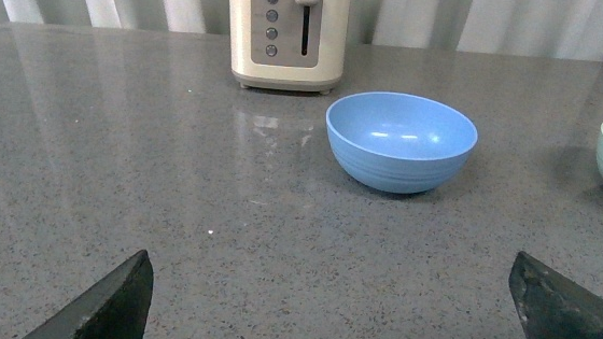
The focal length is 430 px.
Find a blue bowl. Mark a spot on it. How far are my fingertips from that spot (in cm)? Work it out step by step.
Where the fingertips would meet: at (324, 267), depth: about 10.2 cm
Blue bowl: at (403, 141), depth: about 44.9 cm
Forward = object depth - fingertip depth = 44.9 - 10.2 = 34.7 cm
Right of the fingertips: about 11.2 cm
Down from the fingertips: about -5.8 cm
Straight-line distance = sqrt(forward^2 + right^2 + down^2) = sqrt(34.7^2 + 11.2^2 + (-5.8)^2) = 36.9 cm
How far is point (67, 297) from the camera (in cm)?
27.7
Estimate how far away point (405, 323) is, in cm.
26.9
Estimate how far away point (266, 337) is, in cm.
25.8
